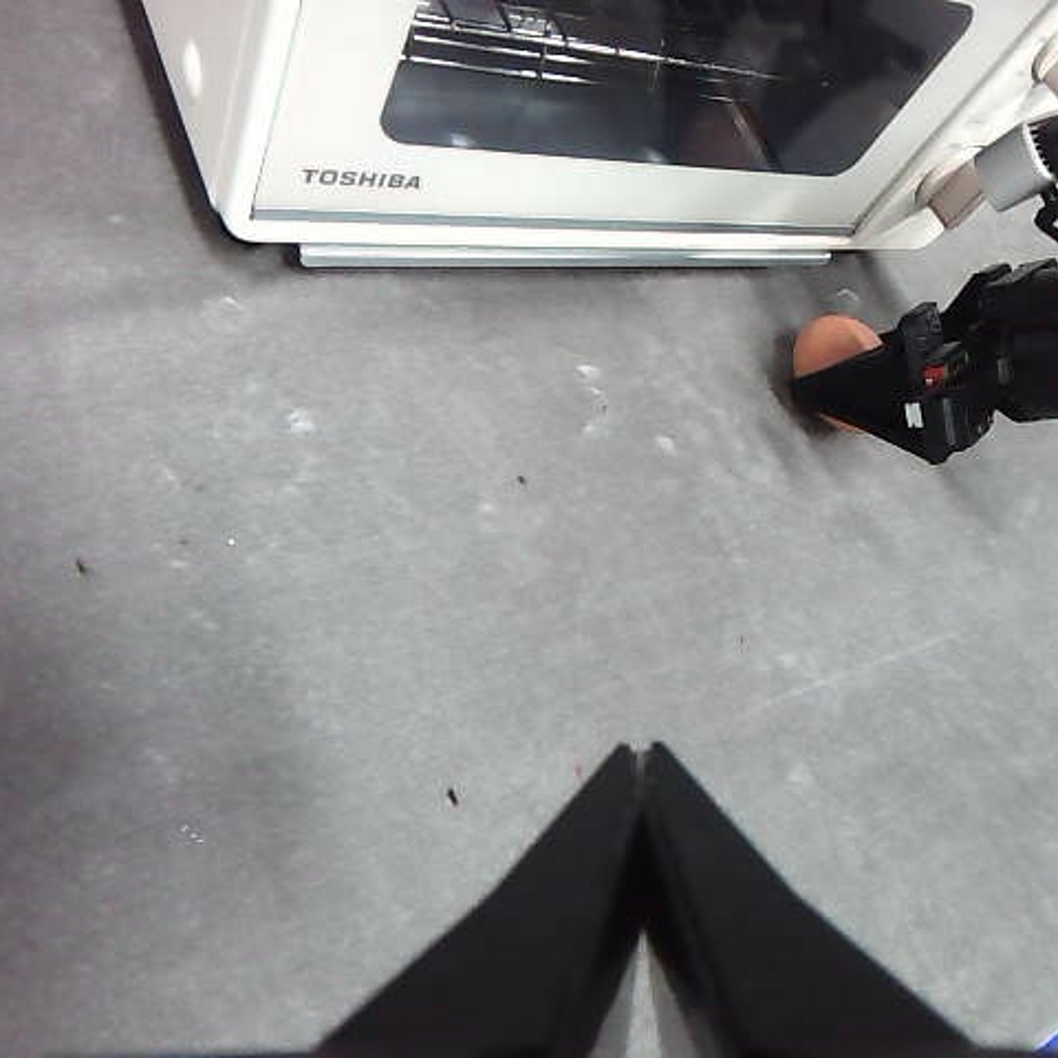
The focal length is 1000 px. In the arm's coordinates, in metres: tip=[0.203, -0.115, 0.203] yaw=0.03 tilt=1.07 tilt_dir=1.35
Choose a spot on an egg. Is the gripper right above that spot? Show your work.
Egg: at (829, 344)
Spot straight below the gripper: (348, 1055)
Error right in the picture ≈ 0.158 m
Error up in the picture ≈ 0.294 m
Picture right, in the arm's axes = (cos(yaw), sin(yaw)) = (cos(0.03), sin(0.03)) = (1.000, 0.030)
Picture up, in the arm's axes = (-sin(yaw), cos(yaw)) = (-0.030, 1.000)
Move = error right × picture right + error up × picture up = 0.158 × (1.000, 0.030) + 0.294 × (-0.030, 1.000) = (0.149, 0.299) m
Target = tip + move = (0.203, -0.115) + (0.149, 0.299) = (0.352, 0.184) m
Length of the move = √(0.149² + 0.299²) = 0.334 m
Lined up (within 0.02 m)? 0.334 ≥ 0.02, so no
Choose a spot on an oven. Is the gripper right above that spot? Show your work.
Oven: at (583, 111)
Spot straight below the gripper: (348, 1055)
Error right in the picture ≈ 0.011 m
Error up in the picture ≈ 0.280 m
Picture right, in the arm's axes = (cos(yaw), sin(yaw)) = (cos(0.03), sin(0.03)) = (1.000, 0.030)
Picture up, in the arm's axes = (-sin(yaw), cos(yaw)) = (-0.030, 1.000)
Move = error right × picture right + error up × picture up = 0.011 × (1.000, 0.030) + 0.280 × (-0.030, 1.000) = (0.003, 0.280) m
Target = tip + move = (0.203, -0.115) + (0.003, 0.280) = (0.206, 0.165) m
Length of the move = √(0.003² + 0.280²) = 0.280 m
Lined up (within 0.02 m)? 0.280 ≥ 0.02, so no
